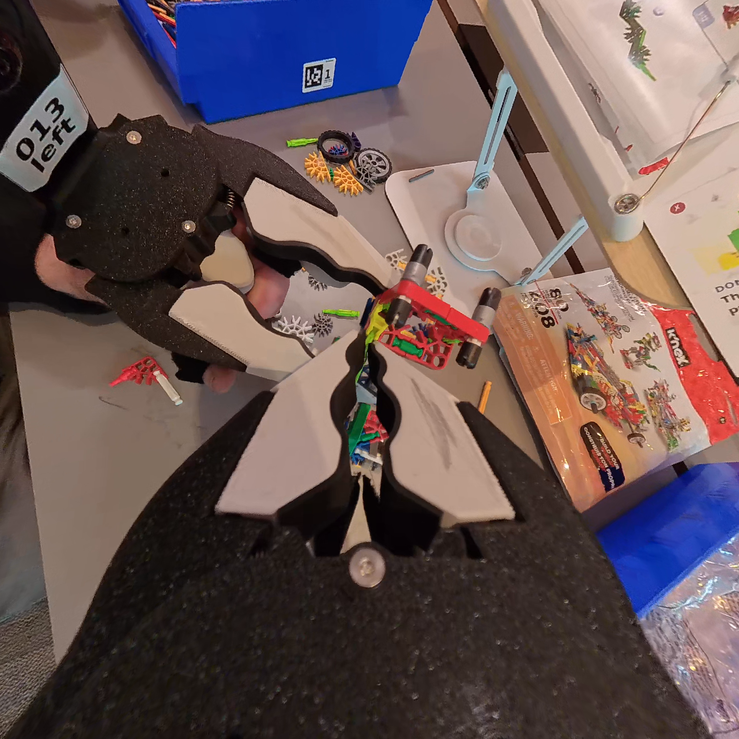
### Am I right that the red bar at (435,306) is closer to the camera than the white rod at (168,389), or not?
Yes.

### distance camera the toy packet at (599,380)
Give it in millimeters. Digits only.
361

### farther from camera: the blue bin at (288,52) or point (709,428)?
point (709,428)

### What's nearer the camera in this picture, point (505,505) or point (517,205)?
point (505,505)

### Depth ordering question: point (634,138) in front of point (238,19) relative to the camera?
Yes.

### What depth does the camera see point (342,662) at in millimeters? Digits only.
41

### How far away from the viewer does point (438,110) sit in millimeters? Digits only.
431

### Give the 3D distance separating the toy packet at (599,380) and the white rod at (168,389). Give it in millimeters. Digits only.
446

